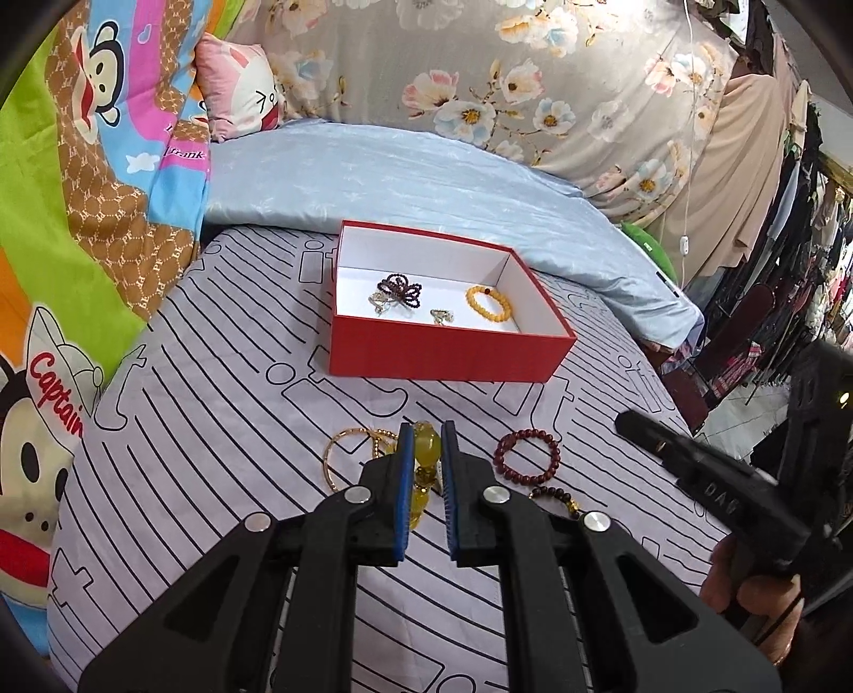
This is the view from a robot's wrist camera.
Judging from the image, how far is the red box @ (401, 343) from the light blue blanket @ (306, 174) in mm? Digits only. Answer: 458
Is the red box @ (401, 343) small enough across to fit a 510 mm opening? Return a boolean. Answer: True
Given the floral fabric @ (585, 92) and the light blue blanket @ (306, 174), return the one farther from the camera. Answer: floral fabric
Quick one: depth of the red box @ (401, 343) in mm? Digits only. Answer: 259
